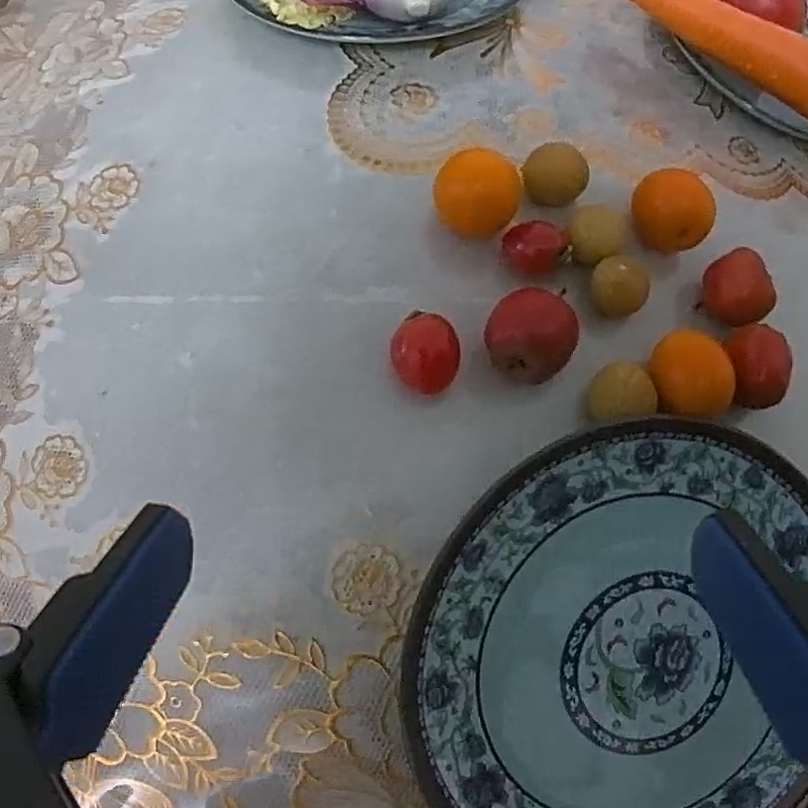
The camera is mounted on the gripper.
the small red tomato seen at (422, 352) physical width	0.9 inches.
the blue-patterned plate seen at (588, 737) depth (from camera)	6.7 inches.
